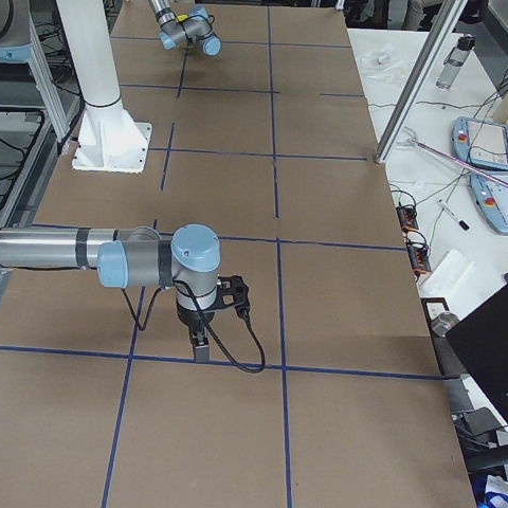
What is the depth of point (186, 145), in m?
1.501
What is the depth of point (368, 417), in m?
0.938
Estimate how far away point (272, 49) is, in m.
1.901
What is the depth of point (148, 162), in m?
1.441
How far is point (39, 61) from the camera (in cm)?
120.5
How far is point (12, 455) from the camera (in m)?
0.890
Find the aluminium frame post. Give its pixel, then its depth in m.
(442, 34), 1.046 m
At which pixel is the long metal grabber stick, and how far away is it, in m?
(410, 137), 1.688 m
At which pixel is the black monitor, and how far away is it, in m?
(500, 342), 0.827 m
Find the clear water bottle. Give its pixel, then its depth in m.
(457, 55), 1.807 m
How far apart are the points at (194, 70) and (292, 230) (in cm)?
97.9
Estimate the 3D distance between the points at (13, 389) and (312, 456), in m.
0.741
